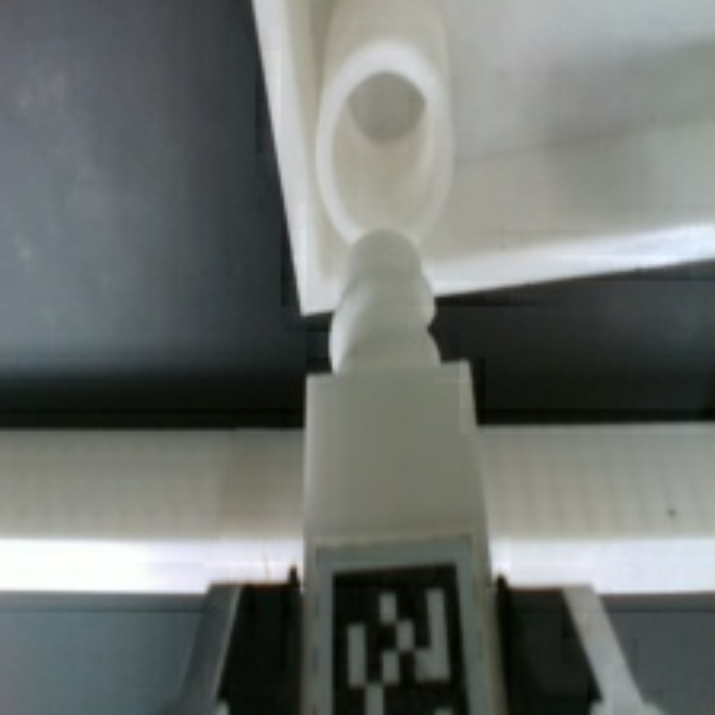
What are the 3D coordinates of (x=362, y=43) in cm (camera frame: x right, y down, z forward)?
(0.0, -3.9, 11.4)

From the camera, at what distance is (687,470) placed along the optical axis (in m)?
0.192

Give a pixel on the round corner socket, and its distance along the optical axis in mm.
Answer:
(391, 122), 145 mm

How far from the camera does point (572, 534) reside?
18.3 cm

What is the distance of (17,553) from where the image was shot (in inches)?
7.48

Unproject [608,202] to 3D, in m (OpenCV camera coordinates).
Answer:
(0.065, -0.022, 0.133)

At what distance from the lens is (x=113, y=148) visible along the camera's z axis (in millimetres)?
158

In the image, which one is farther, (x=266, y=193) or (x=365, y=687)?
(x=266, y=193)

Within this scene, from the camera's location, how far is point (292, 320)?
185 millimetres

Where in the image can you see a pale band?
(129, 512)

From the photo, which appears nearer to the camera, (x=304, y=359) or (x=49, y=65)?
(x=49, y=65)

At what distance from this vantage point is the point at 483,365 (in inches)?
7.52

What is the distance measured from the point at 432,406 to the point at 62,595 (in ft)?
0.837

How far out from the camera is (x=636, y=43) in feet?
0.452

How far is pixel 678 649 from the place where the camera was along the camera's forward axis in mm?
268

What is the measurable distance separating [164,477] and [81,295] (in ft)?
0.159

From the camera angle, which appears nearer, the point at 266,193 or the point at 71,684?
the point at 266,193

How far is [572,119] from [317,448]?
0.348ft

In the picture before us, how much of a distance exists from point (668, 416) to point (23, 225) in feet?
0.786
